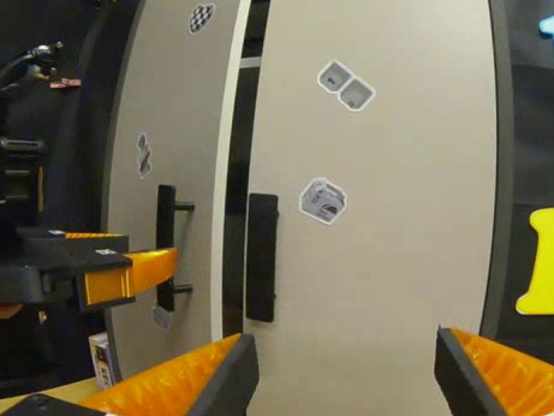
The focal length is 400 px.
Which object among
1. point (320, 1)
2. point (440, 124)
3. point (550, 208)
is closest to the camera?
point (440, 124)

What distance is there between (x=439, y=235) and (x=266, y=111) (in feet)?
0.76

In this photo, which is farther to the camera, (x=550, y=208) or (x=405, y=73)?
(x=550, y=208)

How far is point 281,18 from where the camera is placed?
1.308 feet

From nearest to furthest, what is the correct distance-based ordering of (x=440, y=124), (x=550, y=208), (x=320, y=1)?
(x=440, y=124), (x=320, y=1), (x=550, y=208)

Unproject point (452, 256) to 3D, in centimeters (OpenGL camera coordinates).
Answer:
(16.3, -5.6, -33.1)

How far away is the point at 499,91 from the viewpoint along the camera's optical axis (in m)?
0.31

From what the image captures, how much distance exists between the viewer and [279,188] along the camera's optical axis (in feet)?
1.29

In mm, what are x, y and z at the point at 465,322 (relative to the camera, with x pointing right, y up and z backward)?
(178, -134, -327)

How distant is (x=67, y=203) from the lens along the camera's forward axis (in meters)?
1.11

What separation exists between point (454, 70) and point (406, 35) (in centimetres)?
6.7

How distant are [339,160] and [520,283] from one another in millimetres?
722

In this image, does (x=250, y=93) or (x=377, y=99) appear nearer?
(x=377, y=99)

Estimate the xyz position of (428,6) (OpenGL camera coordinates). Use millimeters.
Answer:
(156, 243, -332)

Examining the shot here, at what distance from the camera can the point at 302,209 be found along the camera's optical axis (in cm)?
38.6

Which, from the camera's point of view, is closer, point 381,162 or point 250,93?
point 381,162

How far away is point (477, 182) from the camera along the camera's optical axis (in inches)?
12.65

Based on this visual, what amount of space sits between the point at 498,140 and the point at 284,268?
0.852 ft

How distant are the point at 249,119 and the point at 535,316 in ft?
2.85

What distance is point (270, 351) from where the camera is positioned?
407mm

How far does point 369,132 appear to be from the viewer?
35.8cm

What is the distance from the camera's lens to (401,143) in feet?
1.14

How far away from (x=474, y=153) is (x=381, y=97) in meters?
0.11
